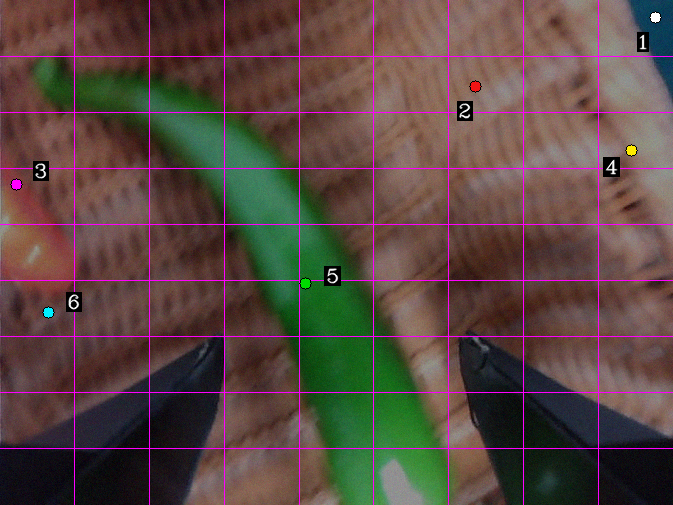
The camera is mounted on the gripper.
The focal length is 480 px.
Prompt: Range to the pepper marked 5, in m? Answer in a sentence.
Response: In this image, the depth of the pepper marked 5 is roughly 0.121 m.

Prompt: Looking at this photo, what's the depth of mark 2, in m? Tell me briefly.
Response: Along the camera's viewing axis, mark 2 is 0.129 m out.

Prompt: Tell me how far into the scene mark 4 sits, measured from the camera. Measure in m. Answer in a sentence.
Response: As far as I can tell, mark 4 is 0.103 m from the camera.

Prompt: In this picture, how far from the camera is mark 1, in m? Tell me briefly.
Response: Mark 1 is at a depth of 0.163 m.

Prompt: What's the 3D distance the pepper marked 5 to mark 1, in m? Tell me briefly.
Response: From the pepper marked 5 to mark 1 it is 0.153 m.

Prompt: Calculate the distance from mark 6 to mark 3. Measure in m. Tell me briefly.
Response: The distance from mark 6 to mark 3 is 0.041 m.

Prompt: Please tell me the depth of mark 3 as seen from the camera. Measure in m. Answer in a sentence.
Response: Relative to the camera, mark 3 sits at a depth of 0.129 m.

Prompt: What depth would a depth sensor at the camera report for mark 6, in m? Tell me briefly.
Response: The camera is separated from mark 6 by 0.146 m.

